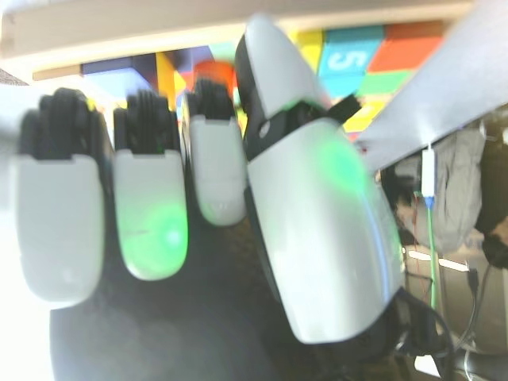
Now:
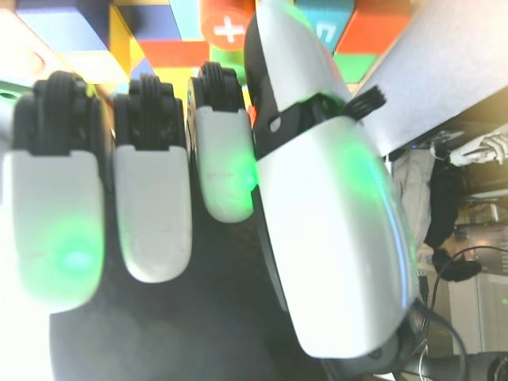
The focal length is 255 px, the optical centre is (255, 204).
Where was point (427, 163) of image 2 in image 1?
[477, 143]
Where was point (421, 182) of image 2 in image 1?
[470, 163]
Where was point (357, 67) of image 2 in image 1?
[390, 81]
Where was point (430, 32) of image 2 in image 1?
[469, 32]
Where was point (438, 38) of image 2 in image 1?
[478, 37]
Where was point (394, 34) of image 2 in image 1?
[426, 52]
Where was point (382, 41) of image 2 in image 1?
[415, 59]
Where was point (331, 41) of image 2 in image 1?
[362, 65]
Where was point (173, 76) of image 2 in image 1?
hidden
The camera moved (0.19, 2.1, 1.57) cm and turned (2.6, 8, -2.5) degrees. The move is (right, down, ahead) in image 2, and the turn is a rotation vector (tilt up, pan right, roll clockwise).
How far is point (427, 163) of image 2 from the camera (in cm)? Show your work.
Match in image 1: (477, 143)
Lens distortion: too large to triangulate
Depth ≈ 146.5 cm
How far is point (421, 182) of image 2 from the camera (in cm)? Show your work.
Match in image 1: (470, 163)
Lens distortion: too large to triangulate
Depth ≈ 146.9 cm
